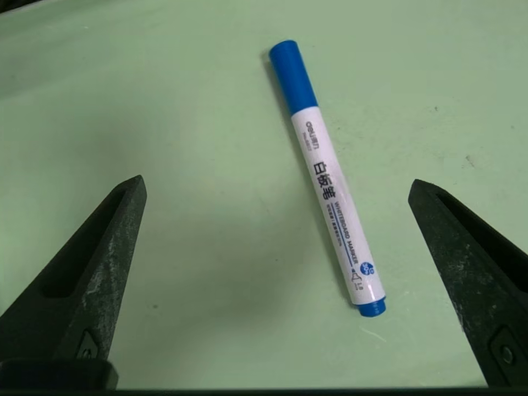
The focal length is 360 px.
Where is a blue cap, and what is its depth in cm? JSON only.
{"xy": [285, 56], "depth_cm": 18.0}
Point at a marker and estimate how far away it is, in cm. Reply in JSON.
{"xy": [351, 246], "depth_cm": 16.8}
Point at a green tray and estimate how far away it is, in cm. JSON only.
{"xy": [97, 91], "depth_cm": 20.1}
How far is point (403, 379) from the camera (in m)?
0.18
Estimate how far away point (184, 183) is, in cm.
19.3
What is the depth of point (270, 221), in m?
0.19
